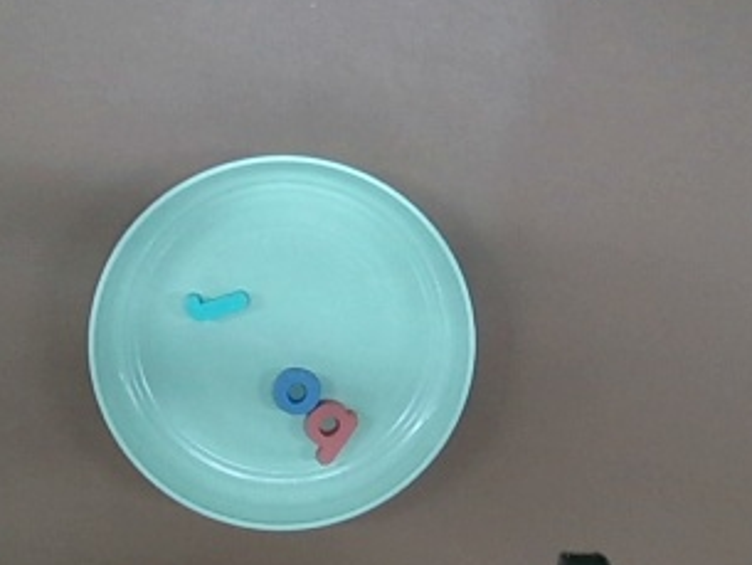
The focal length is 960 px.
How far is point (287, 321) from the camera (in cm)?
51.1
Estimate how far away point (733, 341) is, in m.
0.529
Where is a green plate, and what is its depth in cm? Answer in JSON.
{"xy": [356, 287], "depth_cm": 51.0}
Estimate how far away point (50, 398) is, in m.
0.516
